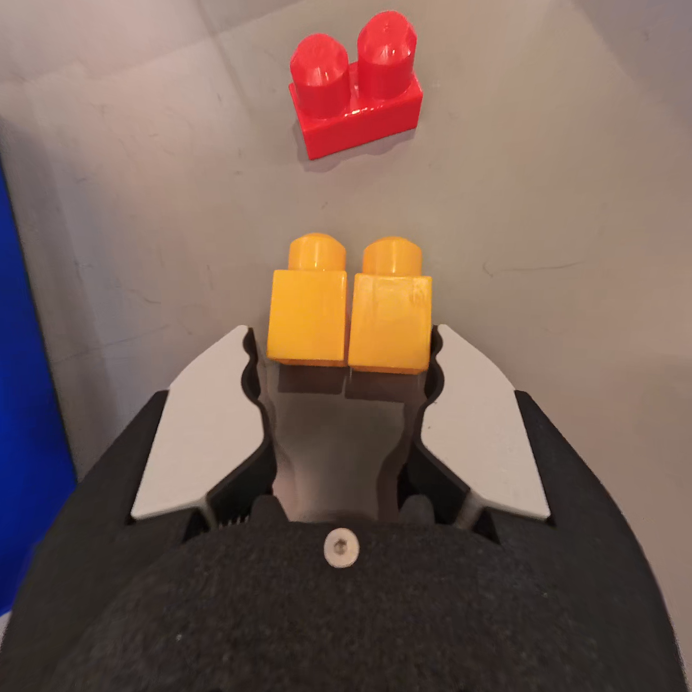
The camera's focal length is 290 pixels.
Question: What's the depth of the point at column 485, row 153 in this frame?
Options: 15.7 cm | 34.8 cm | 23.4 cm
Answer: 15.7 cm

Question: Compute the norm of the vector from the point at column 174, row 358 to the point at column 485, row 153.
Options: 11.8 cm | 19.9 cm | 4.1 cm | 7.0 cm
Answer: 19.9 cm

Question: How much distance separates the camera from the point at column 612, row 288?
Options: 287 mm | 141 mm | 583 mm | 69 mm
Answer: 141 mm

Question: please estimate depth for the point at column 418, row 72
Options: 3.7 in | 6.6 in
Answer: 6.6 in

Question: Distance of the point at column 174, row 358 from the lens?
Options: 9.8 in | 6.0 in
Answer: 6.0 in

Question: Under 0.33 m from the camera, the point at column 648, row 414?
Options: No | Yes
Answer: Yes

